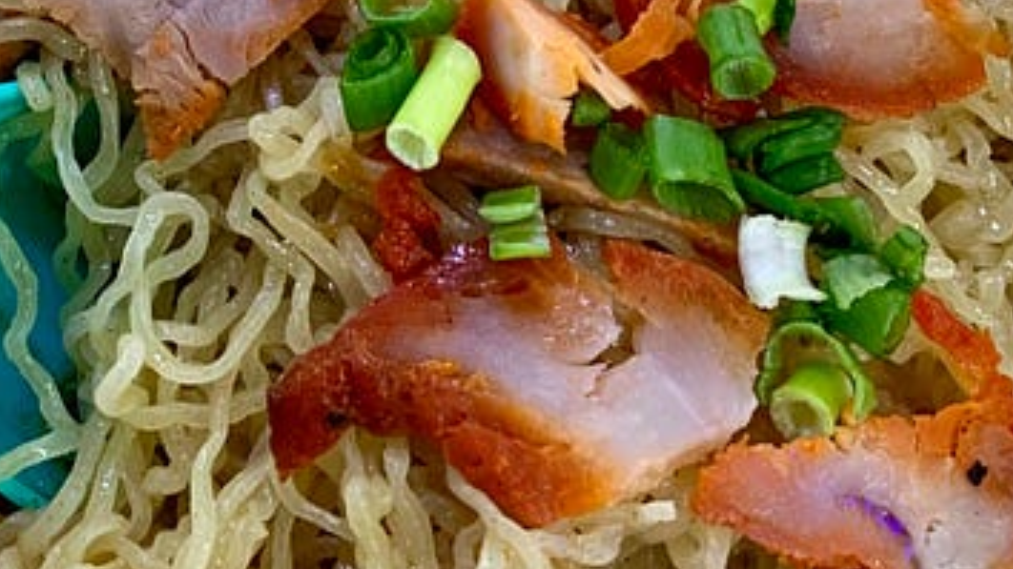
Query: The barbecued pork slice seen at (533,373): how long? I need it in cm. Roughly is fine. Leave out the unit.
Result: 5
Query: How about the barbecued pork slice seen at (533,373), does it exceed 1 cm across?
Result: Yes.
Query: what is distance of the barbecued pork slice seen at (533,373) to the camera
I need it in cm. Roughly is fine. Leave out the unit.
Result: 34
